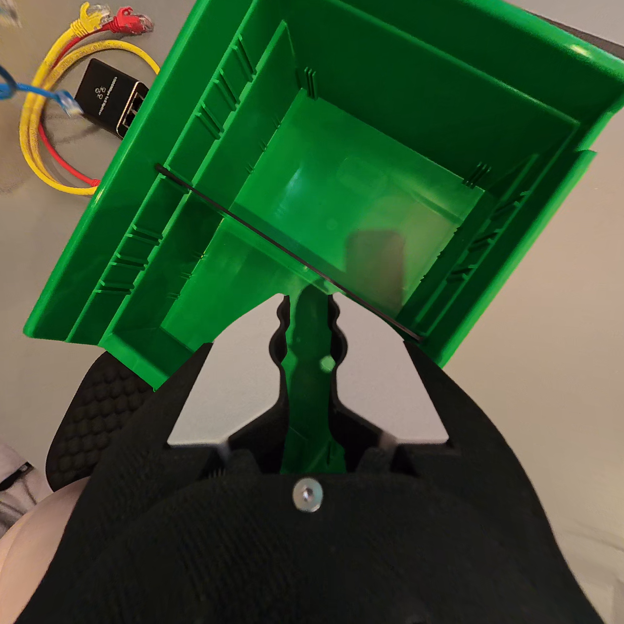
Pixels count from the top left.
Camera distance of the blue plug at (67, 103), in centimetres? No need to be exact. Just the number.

25

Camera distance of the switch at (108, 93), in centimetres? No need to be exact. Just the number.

24

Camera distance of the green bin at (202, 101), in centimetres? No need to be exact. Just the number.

17

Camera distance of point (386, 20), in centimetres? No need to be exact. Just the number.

15

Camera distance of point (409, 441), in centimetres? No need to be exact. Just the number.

6

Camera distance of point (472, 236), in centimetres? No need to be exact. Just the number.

18

